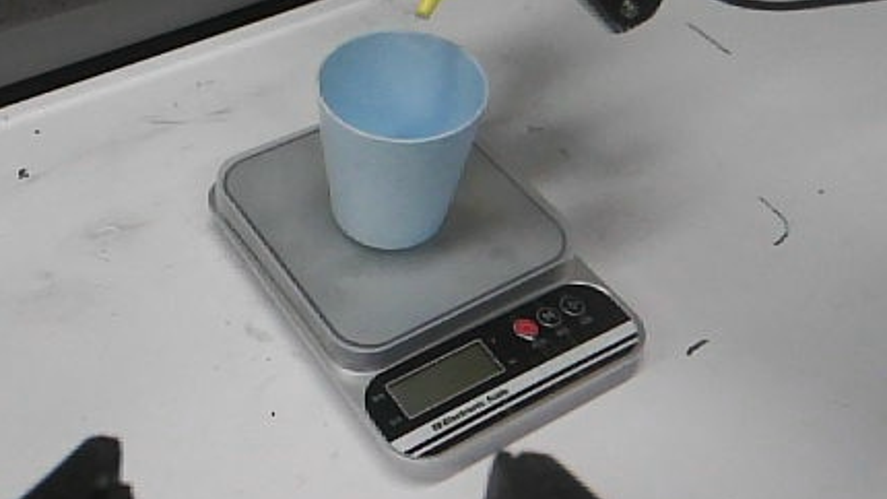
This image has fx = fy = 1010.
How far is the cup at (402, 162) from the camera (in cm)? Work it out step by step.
Real size: about 10.1 cm
Edges: (402, 31), (402, 248)
Size in the image = 248 - 31 = 217 px
Distance = focal length * real size / size in the image = 1010 * 10.1 / 217 = 47.0 cm
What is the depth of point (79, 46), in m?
0.619
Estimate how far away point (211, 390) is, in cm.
48.2
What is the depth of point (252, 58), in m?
0.649
